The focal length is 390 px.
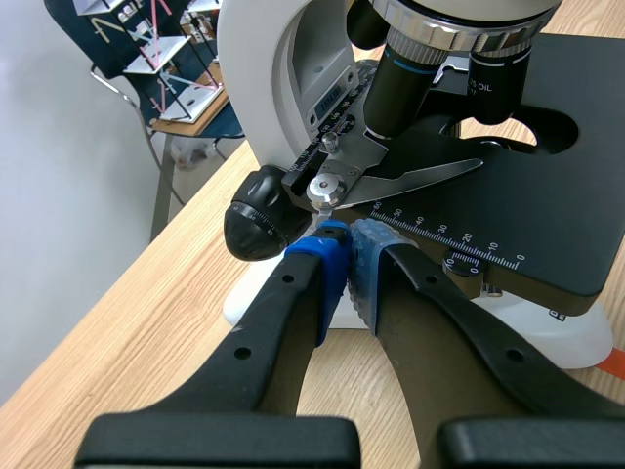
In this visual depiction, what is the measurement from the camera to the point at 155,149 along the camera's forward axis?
4.417ft

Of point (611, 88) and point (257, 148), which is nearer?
point (611, 88)

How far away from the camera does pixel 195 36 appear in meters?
1.157

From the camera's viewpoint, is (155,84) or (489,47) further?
(155,84)

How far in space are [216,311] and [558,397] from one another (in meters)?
0.351

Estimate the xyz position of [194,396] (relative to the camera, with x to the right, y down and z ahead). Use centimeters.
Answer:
(-2.0, 2.5, 6.2)

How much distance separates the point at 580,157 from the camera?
0.149 meters

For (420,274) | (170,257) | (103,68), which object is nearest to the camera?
(420,274)

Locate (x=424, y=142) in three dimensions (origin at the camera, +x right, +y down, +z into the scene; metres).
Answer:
(0.049, -0.045, 0.174)

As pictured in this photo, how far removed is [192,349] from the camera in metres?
0.365

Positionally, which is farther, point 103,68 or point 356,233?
point 103,68

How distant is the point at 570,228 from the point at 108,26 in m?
1.216

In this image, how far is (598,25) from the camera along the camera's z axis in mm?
452

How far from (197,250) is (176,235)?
43 mm

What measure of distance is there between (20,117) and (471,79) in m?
1.283

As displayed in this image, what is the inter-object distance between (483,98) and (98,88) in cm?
145.2

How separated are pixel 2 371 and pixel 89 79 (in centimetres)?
91.0

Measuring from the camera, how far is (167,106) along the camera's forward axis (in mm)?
1152

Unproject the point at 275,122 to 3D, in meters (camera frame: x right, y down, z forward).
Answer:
(-0.021, -0.062, 0.200)

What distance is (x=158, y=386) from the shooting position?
0.354 m

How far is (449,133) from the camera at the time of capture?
19.6cm

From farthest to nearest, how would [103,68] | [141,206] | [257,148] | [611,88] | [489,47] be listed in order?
[141,206], [103,68], [257,148], [611,88], [489,47]

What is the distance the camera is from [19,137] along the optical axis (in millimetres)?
1039
